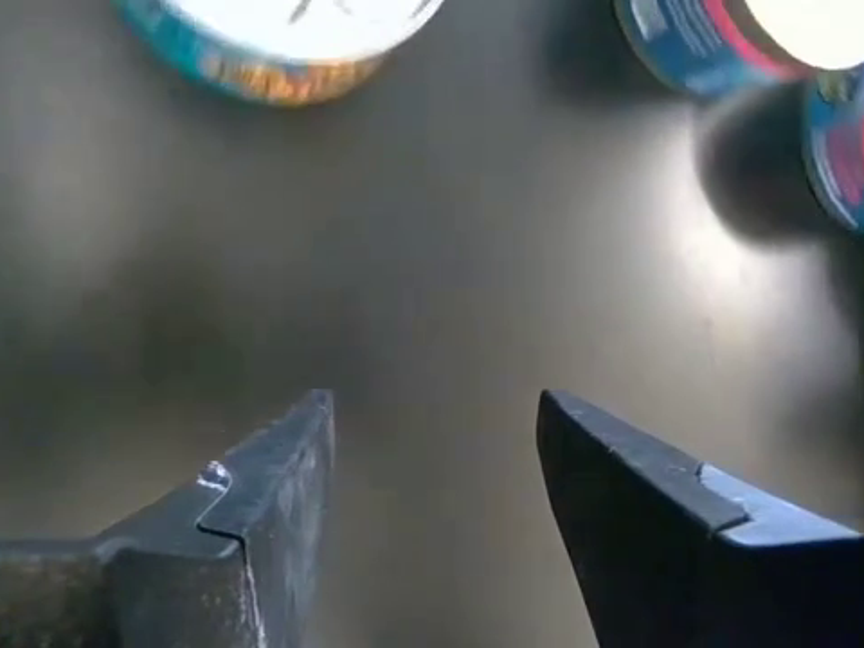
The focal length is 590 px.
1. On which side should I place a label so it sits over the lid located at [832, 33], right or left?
right
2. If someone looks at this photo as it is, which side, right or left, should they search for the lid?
right
